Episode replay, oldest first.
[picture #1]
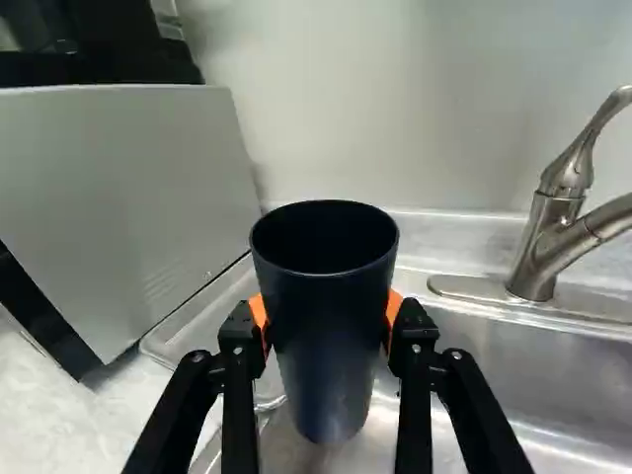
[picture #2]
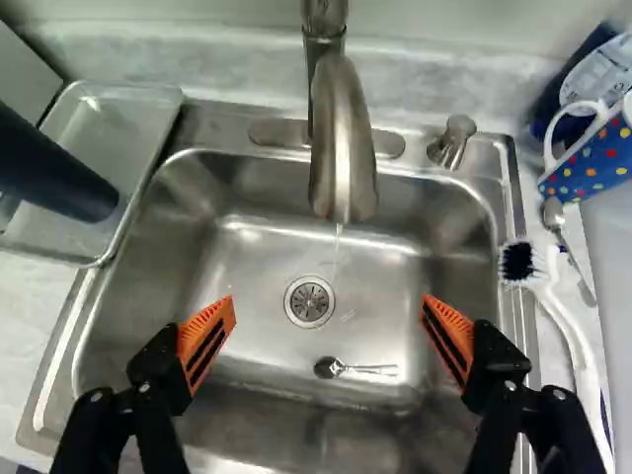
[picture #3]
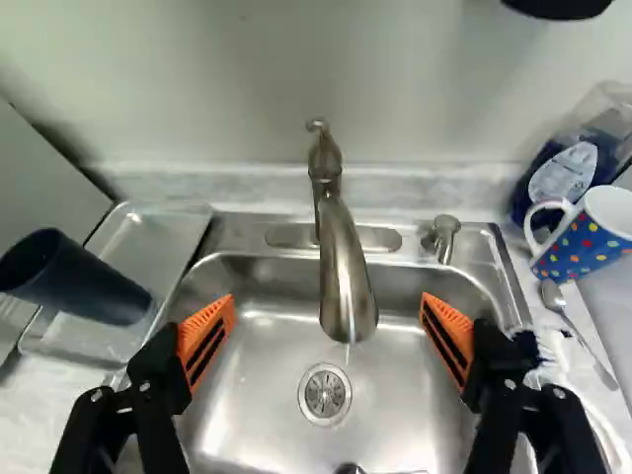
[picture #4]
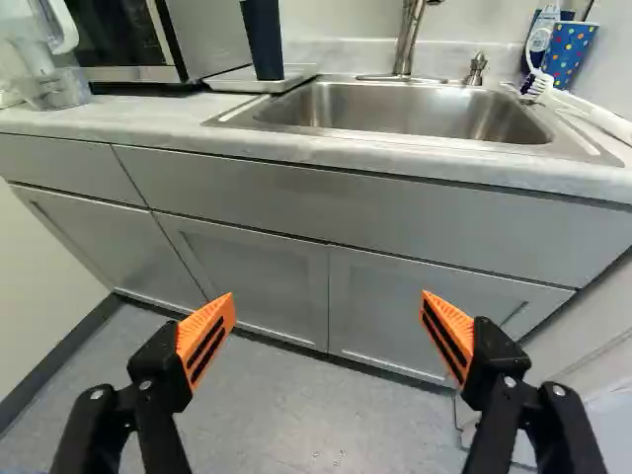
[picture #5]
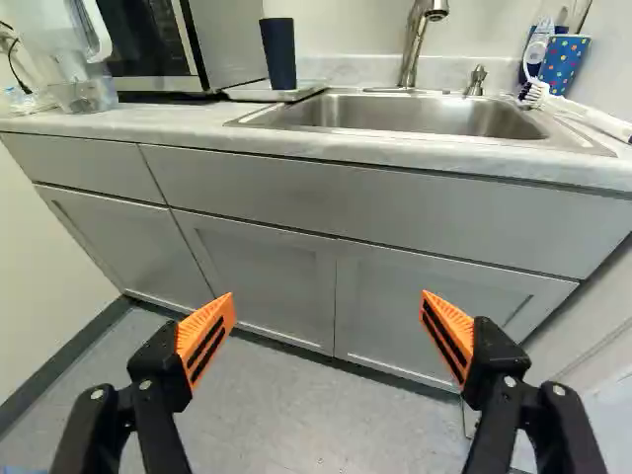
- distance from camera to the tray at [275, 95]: 0.595m.
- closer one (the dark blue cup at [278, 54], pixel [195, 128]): Pixel [195, 128].
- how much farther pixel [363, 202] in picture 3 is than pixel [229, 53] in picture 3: 0.164m.
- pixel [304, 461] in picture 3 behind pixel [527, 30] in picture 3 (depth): 0.177m.
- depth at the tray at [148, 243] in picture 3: 0.487m.
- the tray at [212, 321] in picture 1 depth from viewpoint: 0.372m.
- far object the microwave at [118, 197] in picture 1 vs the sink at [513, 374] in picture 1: The sink.
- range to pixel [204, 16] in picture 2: 0.339m.
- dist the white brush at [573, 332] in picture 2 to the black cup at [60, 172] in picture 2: 0.670m.
